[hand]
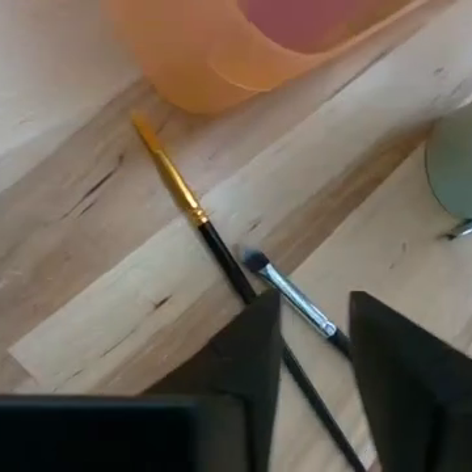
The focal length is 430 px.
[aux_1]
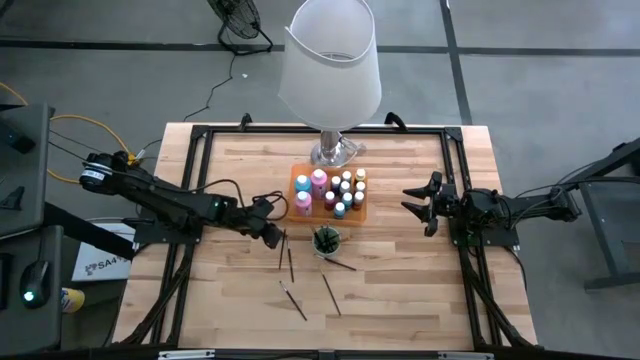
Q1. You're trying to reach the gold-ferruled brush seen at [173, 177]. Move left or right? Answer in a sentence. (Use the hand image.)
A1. Aligning the TCP with the gold-ferruled brush seen at [173, 177] requires a shift to the left.

